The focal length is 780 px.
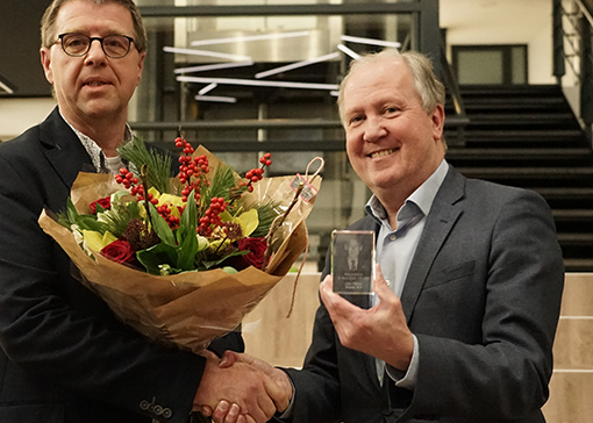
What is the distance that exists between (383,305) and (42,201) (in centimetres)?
67

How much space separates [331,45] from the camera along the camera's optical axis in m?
4.98

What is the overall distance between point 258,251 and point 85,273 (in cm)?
29

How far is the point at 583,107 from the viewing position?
7.06 m

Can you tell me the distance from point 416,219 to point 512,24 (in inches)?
475

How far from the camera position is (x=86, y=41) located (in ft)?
5.17

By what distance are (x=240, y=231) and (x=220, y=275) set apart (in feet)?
0.42

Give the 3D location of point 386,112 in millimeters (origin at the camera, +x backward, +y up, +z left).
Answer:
(-1680, 212, -192)

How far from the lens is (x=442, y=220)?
161 centimetres

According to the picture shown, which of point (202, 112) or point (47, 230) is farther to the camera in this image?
point (202, 112)

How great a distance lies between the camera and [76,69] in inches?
61.6

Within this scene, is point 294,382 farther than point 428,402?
Yes

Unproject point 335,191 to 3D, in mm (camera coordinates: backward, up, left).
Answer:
(-4862, 126, -241)

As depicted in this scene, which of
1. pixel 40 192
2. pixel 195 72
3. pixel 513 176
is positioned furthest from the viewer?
pixel 513 176

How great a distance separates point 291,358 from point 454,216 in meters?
2.44

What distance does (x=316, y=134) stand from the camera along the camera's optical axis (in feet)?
16.5

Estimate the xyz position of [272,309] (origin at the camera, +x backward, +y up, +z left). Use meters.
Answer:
(-3.98, -0.50, 0.12)

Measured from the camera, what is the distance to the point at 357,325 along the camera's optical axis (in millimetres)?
1290

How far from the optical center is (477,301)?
152cm

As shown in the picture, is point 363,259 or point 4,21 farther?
point 4,21

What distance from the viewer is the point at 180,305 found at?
1265 mm

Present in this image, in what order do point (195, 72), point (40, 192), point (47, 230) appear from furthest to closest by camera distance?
point (195, 72) > point (40, 192) > point (47, 230)

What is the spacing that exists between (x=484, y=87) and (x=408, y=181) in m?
7.10
